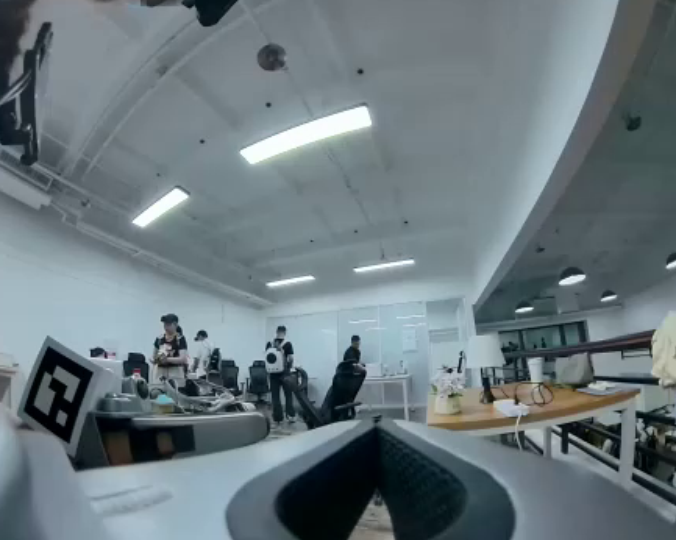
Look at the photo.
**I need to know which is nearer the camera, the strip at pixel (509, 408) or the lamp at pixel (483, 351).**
The strip.

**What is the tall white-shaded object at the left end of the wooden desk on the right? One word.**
Lamp

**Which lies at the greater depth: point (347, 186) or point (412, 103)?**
Point (347, 186).

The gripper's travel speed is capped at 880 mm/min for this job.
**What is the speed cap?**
The travel speed is capped at 880 mm/min.

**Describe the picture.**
A wide-angle view of a bright white workspace with several people standing in the background, office chairs, a cluttered area on the left and a wooden-topped desk on the right.

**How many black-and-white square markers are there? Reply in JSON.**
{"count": 1}

